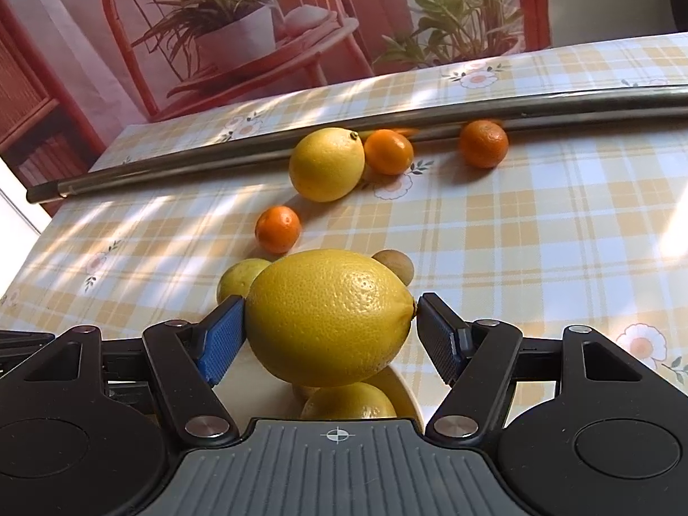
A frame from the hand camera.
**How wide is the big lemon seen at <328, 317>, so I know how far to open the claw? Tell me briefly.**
Somewhere near 5.1 centimeters.

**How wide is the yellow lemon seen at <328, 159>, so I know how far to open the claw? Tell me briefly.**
Somewhere near 5.7 centimeters.

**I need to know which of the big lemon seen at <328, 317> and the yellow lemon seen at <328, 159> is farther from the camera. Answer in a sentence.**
The more distant is the yellow lemon.

